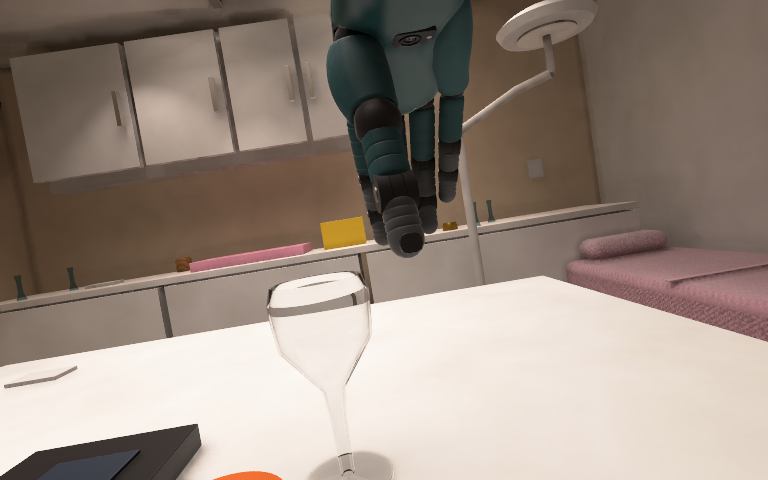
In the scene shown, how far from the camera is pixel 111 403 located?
891 millimetres

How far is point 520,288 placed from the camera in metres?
1.38

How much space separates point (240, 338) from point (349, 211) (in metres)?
2.21

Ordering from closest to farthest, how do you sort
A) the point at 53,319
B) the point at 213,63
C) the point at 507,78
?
the point at 53,319 → the point at 213,63 → the point at 507,78

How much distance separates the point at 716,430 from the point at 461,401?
306 mm

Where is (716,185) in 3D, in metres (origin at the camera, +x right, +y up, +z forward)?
(1.853, 0.304, 2.347)

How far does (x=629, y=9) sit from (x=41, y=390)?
3.61 metres

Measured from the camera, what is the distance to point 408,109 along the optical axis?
256mm

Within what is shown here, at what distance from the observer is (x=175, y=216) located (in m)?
3.39

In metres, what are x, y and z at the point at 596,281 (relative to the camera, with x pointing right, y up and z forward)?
(1.130, -0.221, 2.241)

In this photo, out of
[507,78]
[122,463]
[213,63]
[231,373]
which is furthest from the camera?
[507,78]

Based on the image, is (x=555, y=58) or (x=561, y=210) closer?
(x=561, y=210)

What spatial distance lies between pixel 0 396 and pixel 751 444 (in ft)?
5.01

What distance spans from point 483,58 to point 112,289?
10.325 feet

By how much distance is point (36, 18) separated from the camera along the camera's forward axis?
2.73 metres

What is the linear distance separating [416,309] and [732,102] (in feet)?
6.91

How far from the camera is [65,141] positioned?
9.354ft

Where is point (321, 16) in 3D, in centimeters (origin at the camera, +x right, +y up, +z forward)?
(-42.8, 153.0, 288.5)

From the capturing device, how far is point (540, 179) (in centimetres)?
349.2

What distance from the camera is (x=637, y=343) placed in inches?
29.74

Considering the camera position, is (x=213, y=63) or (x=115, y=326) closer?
(x=115, y=326)

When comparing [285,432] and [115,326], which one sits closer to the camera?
[285,432]

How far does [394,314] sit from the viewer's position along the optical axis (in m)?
1.30
